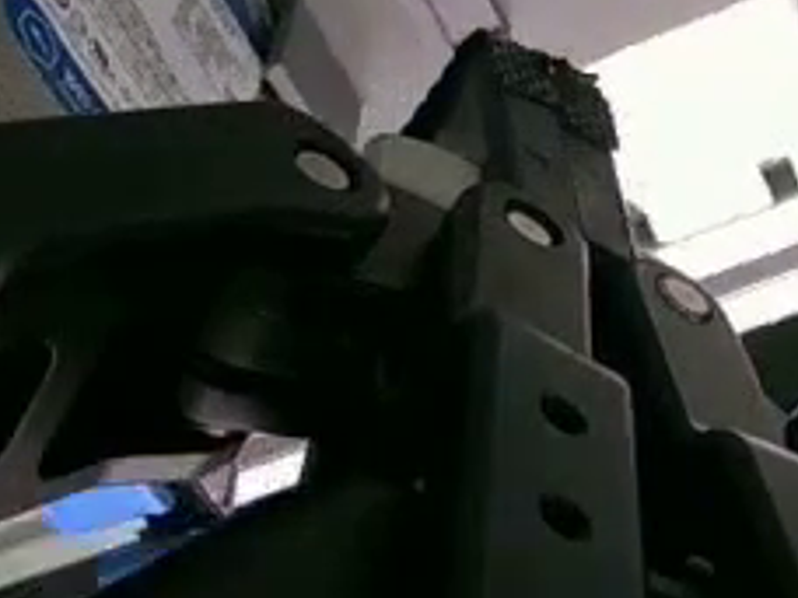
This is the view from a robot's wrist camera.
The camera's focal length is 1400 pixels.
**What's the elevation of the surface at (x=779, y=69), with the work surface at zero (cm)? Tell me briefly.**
Its height is 0.0 cm.

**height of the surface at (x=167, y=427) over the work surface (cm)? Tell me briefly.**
Its height is 23.1 cm.

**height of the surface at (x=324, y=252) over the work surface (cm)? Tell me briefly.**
Its height is 22.2 cm.

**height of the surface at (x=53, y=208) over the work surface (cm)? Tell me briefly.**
Its height is 23.5 cm.

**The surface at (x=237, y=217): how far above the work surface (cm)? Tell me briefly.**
It's 22.6 cm up.

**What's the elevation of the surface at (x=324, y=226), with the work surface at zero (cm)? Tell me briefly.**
Its height is 22.3 cm.

